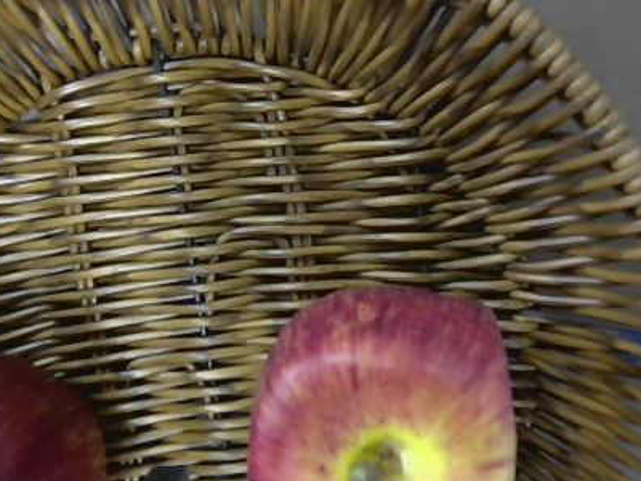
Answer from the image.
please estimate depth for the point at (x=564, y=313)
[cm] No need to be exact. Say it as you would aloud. Twenty-one centimetres
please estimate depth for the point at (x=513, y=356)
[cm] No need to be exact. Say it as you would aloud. Twenty-two centimetres
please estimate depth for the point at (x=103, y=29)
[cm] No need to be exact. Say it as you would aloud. Twenty centimetres
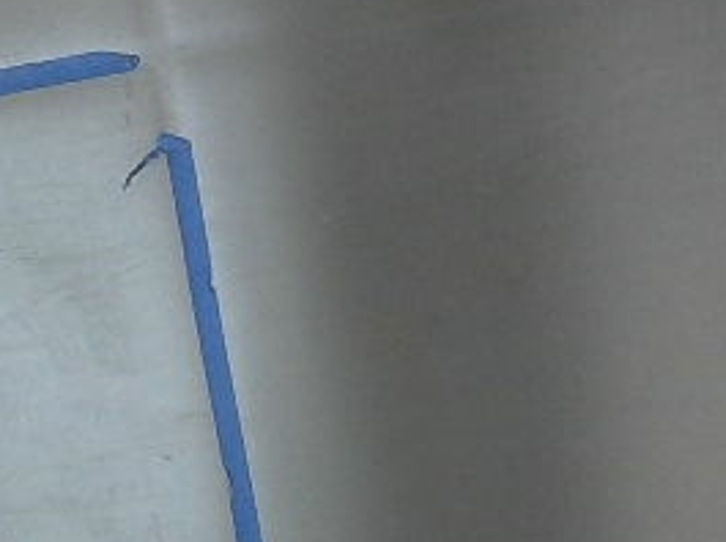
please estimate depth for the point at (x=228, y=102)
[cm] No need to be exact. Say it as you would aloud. Forty-eight centimetres
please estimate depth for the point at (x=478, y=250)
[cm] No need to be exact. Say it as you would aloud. Fifty centimetres
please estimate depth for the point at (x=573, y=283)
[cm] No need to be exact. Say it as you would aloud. Fifty centimetres
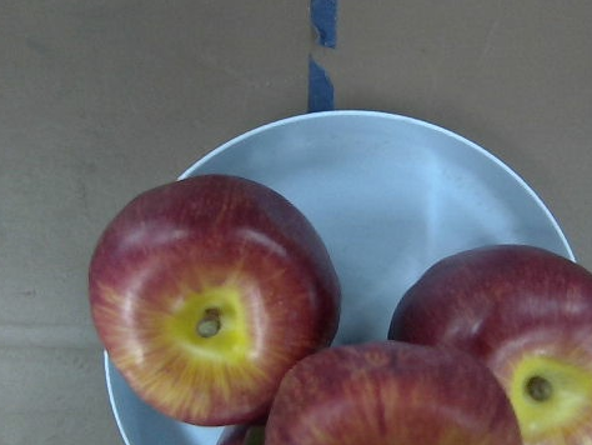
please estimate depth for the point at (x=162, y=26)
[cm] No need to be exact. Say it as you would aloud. Twenty-two centimetres
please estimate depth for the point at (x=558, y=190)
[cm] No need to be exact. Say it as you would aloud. Twenty-two centimetres
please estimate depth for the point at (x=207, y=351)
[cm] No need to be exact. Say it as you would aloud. Sixteen centimetres
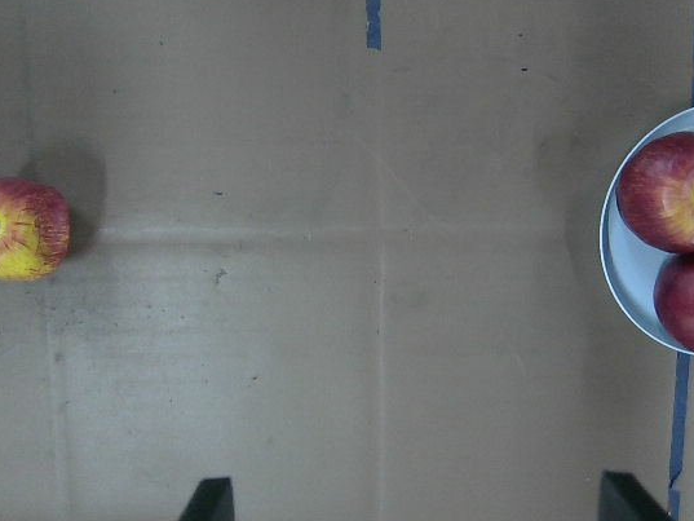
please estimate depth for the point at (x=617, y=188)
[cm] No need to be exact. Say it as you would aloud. Forty-one centimetres
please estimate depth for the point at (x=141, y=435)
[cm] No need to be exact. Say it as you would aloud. Forty-six centimetres
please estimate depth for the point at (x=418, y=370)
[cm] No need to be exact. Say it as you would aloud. Forty-five centimetres
